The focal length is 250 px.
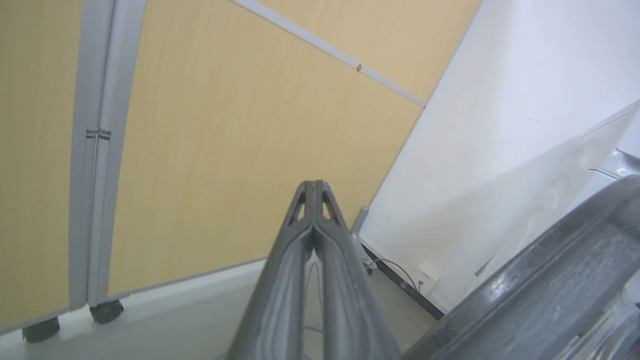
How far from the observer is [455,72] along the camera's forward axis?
1.053m

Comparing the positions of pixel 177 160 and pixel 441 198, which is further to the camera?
pixel 441 198

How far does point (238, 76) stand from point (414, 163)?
3.098ft

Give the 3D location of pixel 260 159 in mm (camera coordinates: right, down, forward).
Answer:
(-156, -54, 642)

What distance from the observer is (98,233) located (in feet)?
1.558

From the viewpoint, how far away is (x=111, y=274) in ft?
1.750

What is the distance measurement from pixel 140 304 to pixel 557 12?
1.672 m

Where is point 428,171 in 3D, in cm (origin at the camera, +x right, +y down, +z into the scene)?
(51.1, -4.1, 116.1)

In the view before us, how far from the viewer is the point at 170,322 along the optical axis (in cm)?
64.9

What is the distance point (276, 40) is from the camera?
1.689 feet

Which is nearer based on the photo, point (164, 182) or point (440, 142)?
point (164, 182)

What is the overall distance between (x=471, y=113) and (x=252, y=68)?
0.946 meters

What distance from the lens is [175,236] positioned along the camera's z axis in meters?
0.589

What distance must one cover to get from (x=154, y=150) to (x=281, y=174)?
13.05 inches

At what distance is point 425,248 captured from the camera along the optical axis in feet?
3.949

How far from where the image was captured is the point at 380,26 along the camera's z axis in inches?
27.09

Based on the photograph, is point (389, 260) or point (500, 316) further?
point (389, 260)

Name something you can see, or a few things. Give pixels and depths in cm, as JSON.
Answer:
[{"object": "wooden panel", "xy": [199, 150], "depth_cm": 52.6}]
